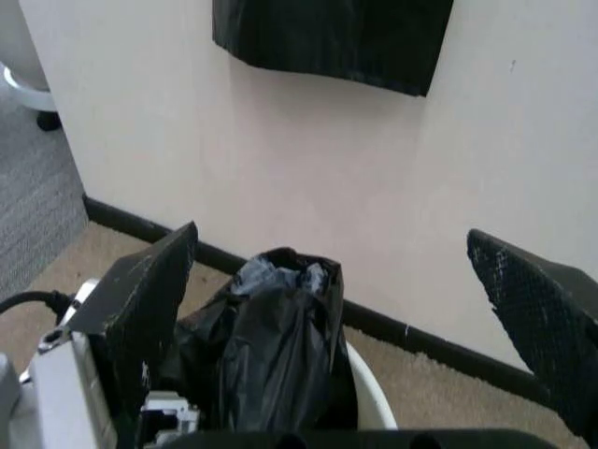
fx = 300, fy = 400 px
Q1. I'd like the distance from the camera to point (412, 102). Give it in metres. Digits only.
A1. 0.400

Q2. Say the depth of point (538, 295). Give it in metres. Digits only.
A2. 0.084

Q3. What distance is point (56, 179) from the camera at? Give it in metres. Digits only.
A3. 0.862

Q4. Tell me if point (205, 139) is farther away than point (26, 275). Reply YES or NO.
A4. NO

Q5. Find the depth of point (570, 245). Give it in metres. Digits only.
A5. 0.412

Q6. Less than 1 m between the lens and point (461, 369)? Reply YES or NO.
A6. YES

